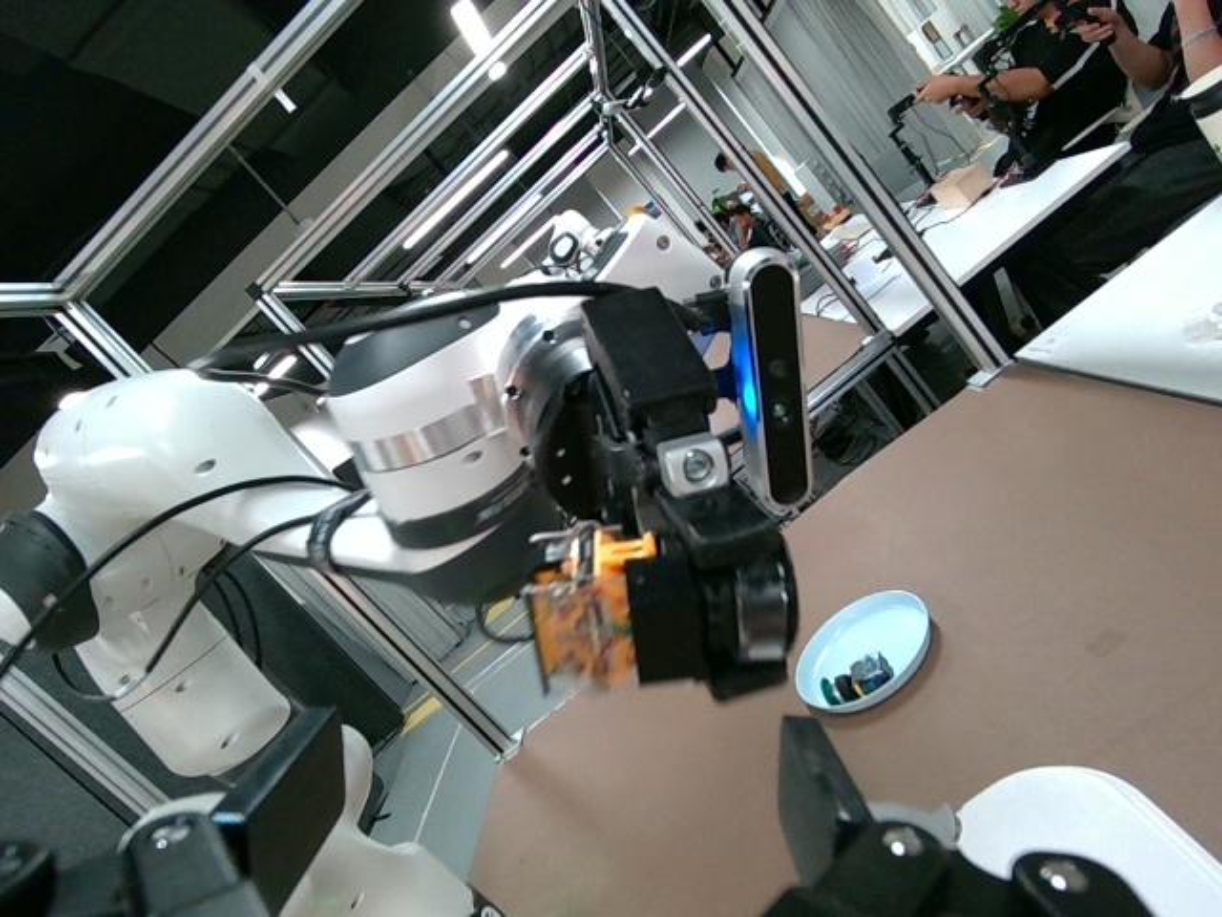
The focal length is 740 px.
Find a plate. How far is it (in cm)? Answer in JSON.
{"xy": [884, 621], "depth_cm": 92.0}
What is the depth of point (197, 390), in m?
0.494
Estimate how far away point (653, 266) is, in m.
0.343
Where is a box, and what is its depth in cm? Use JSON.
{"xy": [969, 182], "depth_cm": 257.9}
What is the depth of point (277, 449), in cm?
50.9
